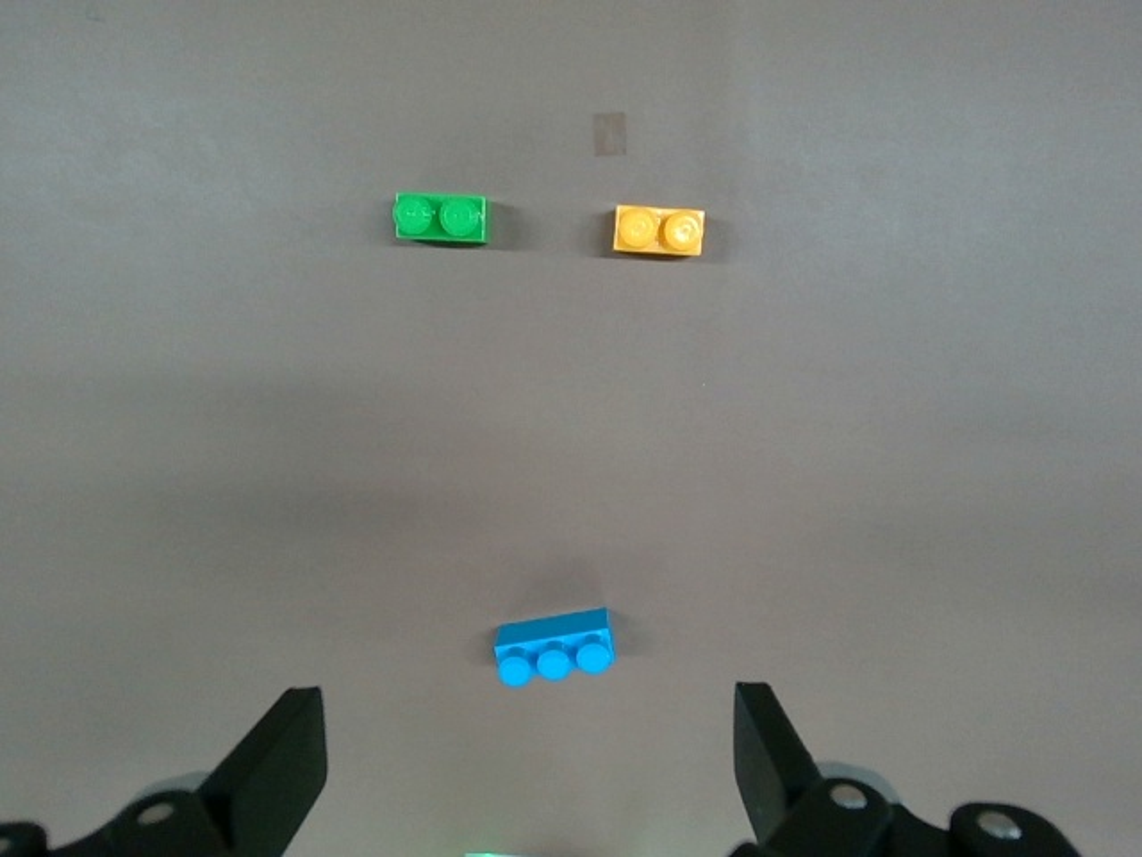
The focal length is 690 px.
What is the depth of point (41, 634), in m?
0.592
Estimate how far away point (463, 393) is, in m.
0.548
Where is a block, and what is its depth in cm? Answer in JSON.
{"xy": [548, 647], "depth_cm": 55.7}
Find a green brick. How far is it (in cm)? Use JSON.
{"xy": [450, 218], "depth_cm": 46.9}
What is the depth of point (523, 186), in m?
0.514
